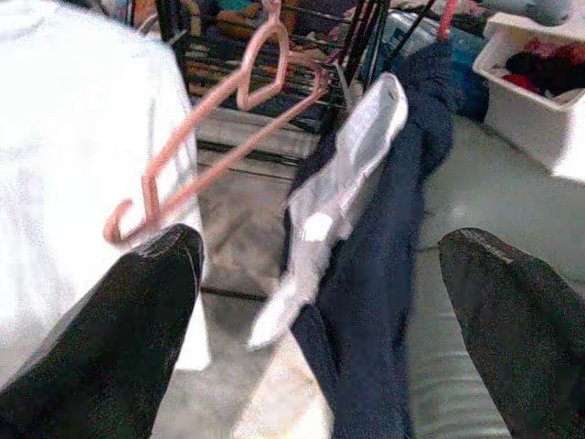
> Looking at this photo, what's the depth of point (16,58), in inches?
About 12.2 in.
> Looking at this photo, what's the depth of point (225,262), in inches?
About 43.4 in.
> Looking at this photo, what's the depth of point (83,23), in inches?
About 13.4 in.
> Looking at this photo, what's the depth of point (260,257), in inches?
About 44.8 in.
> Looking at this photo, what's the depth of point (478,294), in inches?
About 3.3 in.
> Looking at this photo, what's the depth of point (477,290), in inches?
About 3.3 in.
